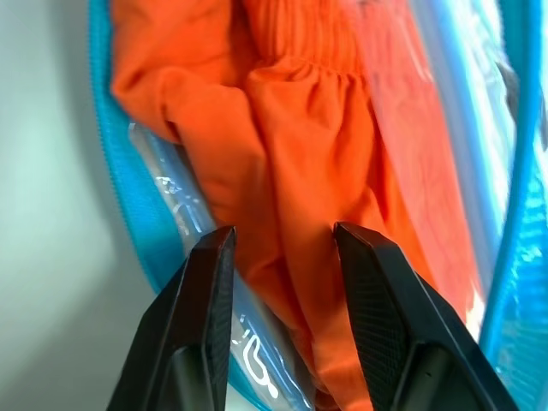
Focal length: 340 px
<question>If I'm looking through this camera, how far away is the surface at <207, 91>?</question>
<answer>9.0 centimetres</answer>
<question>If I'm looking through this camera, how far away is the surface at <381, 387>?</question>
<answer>7.0 centimetres</answer>
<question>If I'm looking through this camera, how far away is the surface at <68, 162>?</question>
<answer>9.2 centimetres</answer>
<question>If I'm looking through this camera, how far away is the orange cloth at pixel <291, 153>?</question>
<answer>9.6 centimetres</answer>
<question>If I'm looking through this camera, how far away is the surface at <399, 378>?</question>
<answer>6.2 centimetres</answer>
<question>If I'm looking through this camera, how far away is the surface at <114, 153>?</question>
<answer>8.6 centimetres</answer>
